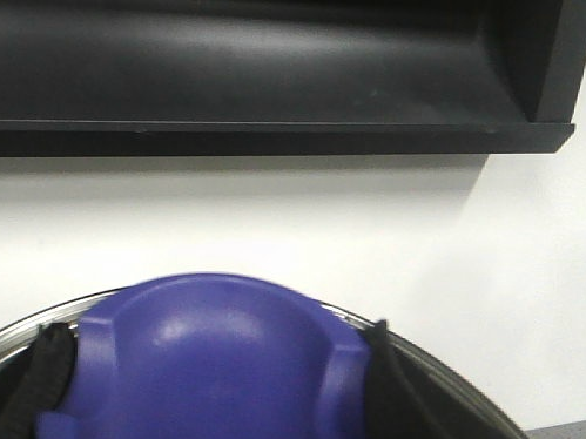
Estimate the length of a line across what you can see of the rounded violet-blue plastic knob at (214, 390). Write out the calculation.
Actual size ≈ 5.3 cm
Opposite edges: (67, 390), (362, 390)
Size in the image = 362 - 67 = 295 px
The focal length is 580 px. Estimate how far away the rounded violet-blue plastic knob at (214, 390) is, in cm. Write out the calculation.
Distance from the camera = focal length · actual size / size in the image = 580 · 5.3 / 295 = 10.4 cm
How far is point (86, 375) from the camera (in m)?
0.106
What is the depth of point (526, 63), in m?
0.426
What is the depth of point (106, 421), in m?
0.104
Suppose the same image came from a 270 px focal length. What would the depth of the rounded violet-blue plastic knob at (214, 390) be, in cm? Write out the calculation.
Distance from the camera = focal length · actual size / size in the image = 270 · 5.3 / 295 = 4.9 cm
